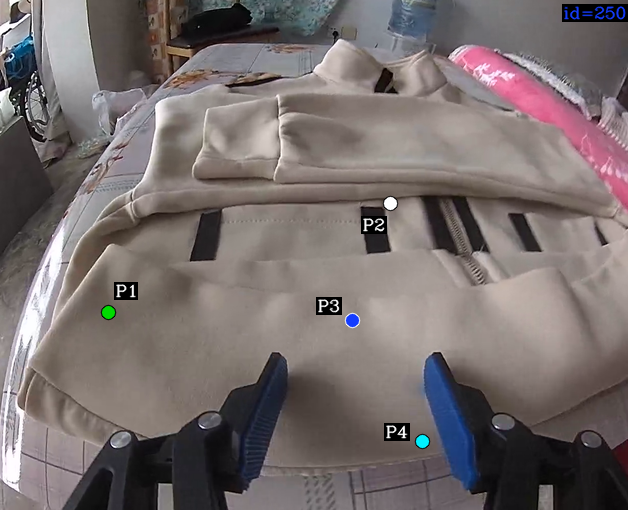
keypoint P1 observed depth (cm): 13.1
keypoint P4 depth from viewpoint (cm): 10.3
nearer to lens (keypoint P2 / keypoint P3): keypoint P3
